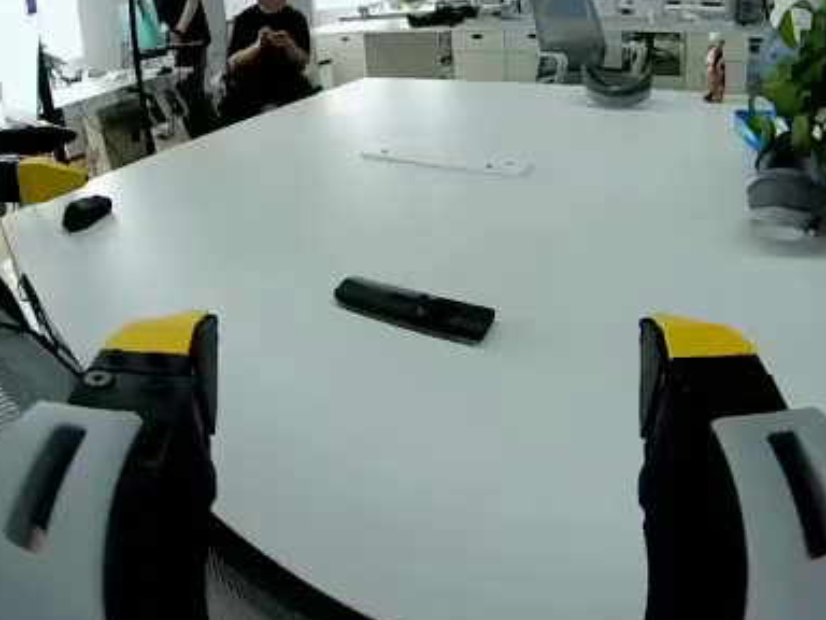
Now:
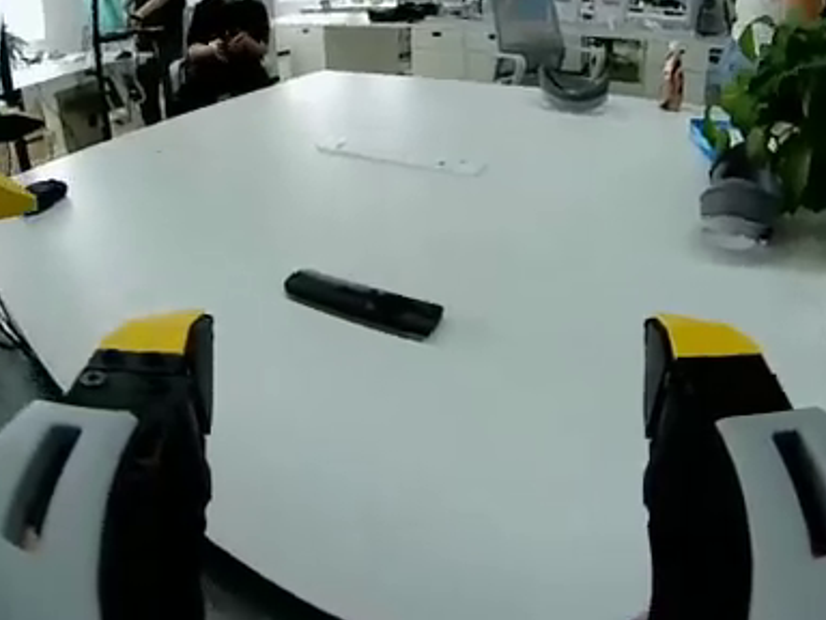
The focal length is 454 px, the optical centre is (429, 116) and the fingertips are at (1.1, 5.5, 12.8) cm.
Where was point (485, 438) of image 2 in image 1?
[533, 441]
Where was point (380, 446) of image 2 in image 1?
[428, 451]
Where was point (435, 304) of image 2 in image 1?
[486, 307]
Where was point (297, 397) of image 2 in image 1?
[344, 403]
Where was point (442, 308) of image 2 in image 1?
[493, 312]
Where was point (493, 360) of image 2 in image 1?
[542, 363]
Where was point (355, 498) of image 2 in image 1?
[400, 503]
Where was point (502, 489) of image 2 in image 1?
[549, 493]
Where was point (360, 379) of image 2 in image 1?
[409, 385]
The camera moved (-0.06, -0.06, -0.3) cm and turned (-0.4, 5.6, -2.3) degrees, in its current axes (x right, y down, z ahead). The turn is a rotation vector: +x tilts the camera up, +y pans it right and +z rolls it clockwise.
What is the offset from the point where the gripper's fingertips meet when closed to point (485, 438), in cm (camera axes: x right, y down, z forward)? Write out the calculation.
Same point in image 1: (533, 441)
Lens distortion: too large to triangulate
Depth by eye ≈ 24.6 cm
Right of the camera ≈ 3.7 cm
Down from the camera ≈ 21.5 cm
From the fingertips = (right, down, depth) - fingertips = (3.7, 21.5, 24.6) - (1.1, 5.5, 12.8) = (2.6, 16.0, 11.8) cm
Would the fingertips close on that exact spot? no
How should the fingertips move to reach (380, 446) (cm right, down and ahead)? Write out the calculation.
Same point in image 1: (428, 451)
Lens distortion: too large to triangulate
Depth by eye ≈ 24.0 cm
Right of the camera ≈ -3.2 cm
Down from the camera ≈ 21.7 cm
From the fingertips = (right, down, depth) - fingertips = (-3.2, 21.7, 24.0) - (1.1, 5.5, 12.8) = (-4.3, 16.2, 11.2) cm
Would the fingertips close on that exact spot? no
